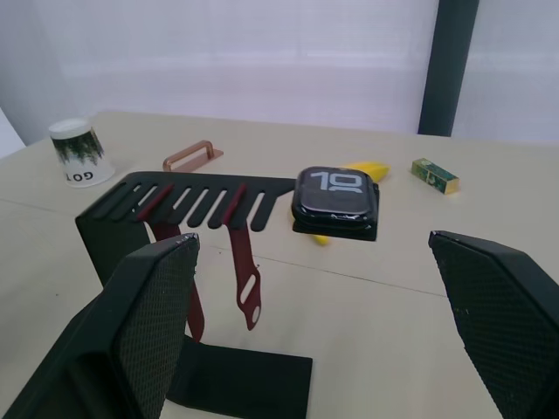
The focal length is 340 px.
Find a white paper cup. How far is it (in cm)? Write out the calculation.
Pixel: (79, 153)
Edges: (63, 120), (95, 184)
Size in pixels = √((95 − 63)² + (184 − 120)²) = 72 px
True size ≈ 10.8 cm
Distance from the camera = focal length × true size ÷ size in pixels = 340 × 10.8 ÷ 72 = 51.0 cm
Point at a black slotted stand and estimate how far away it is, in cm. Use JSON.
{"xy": [188, 198], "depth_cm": 17.7}
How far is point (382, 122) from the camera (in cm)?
80.7
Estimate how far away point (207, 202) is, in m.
0.172
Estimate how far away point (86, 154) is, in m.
0.525
